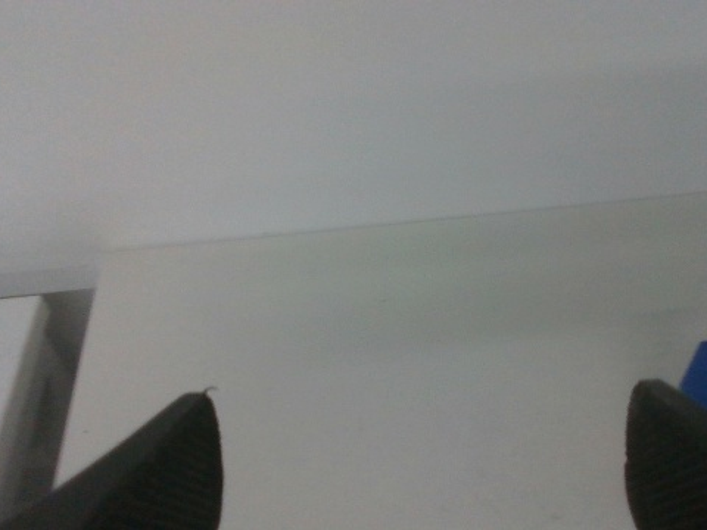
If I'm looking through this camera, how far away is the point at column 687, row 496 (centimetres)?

9.3 cm

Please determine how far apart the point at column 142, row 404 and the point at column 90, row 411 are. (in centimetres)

4.3 cm

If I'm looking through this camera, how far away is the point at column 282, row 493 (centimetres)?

53.3 cm

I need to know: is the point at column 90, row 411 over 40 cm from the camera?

Yep

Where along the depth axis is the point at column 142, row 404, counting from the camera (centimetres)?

60.1 cm

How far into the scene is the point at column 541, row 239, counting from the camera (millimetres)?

718 mm

